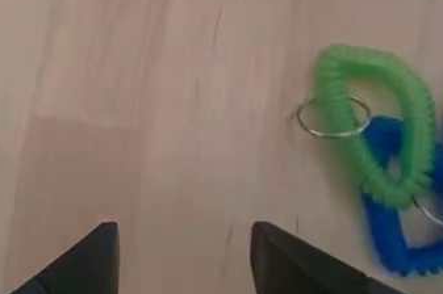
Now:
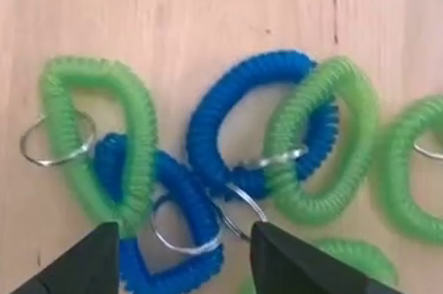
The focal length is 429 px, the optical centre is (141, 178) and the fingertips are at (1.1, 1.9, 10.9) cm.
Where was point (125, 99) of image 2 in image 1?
[400, 86]
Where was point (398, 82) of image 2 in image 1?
out of view
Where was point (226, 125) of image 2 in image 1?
out of view
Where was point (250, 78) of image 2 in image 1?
out of view
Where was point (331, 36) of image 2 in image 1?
out of view
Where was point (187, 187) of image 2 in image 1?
out of view
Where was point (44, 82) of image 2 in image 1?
[319, 66]
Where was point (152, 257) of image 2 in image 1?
[413, 232]
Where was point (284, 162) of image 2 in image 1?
out of view
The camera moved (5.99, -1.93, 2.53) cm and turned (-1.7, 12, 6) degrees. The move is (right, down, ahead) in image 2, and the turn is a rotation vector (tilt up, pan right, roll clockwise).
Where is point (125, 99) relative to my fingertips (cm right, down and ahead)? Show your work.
Match in image 1: (400, 86)
Lens distortion: small
Corrected for the turn = (400, 86) rotated by (1.7, -12, -6) degrees = (281, 62)
Parallax in x = 281 - 125 = 156 px
Pixels from centre = 281 - 141 = 140 px
Depth = (focal length * move right - pixels from centre * move ahead) / parallax = (429 * 5.99 - 140 * 2.53) / 156 = (2569.71 - 354.2) / 156 = 2215.51 / 156 = 14.2 cm
Right of the camera = (x - centre x) * depth / focal length = (125 - 141) * 14.2 / 429 = -0.5 cm
Down from the camera = (y - centre y) * depth / focal length = (99 - 178) * 14.2 / 429 = -2.6 cm
From the fingertips = (right, down, depth) - fingertips = (-0.5, -2.6, 14.2) - (1.1, 1.9, 10.9) = (-1.6, -4.5, 3.3) cm
Between the fingers? no
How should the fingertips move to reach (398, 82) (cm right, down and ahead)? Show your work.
Match in image 1: out of view, so can't triangulate
Estimated depth ~ 16.7 cm
Right of the camera = (x - centre x) * depth / focal length = (398 - 141) * 16.7 / 429 = 10.0 cm
Down from the camera = (y - centre y) * depth / focal length = (82 - 178) * 16.7 / 429 = -3.7 cm
From the fingertips = (right, down, depth) - fingertips = (10.0, -3.7, 16.7) - (1.1, 1.9, 10.9) = (8.9, -5.6, 5.8) cm
Between the fingers? no
